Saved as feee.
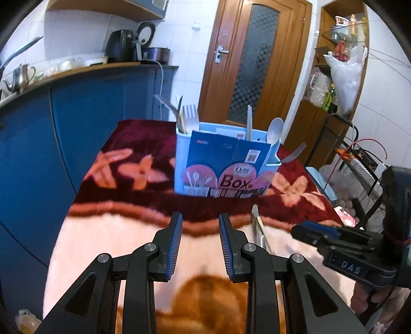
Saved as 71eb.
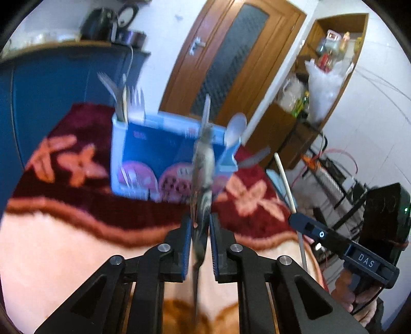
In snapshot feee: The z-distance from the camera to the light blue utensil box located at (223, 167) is 234 millimeters.
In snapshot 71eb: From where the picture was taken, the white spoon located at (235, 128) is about 251 millimeters away.
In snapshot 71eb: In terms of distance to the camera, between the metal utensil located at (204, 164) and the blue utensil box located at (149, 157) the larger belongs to the blue utensil box.
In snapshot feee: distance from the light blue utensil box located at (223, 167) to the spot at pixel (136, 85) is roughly 898 millimeters
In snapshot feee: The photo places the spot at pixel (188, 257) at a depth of 185 millimeters.
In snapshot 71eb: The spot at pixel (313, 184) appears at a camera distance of 567 millimeters.
